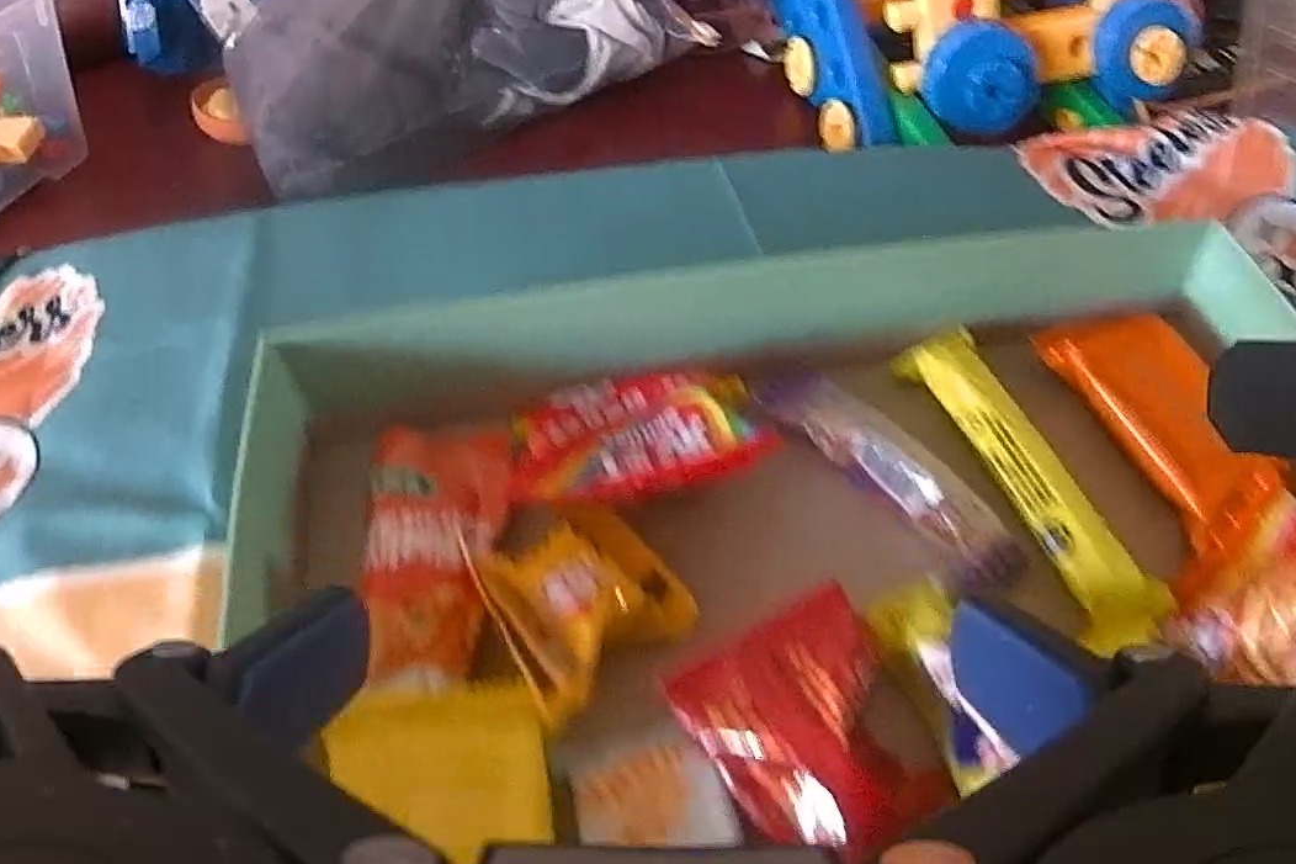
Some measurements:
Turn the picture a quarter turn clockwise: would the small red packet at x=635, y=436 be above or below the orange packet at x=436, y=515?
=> Below
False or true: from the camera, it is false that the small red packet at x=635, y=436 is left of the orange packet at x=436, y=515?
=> True
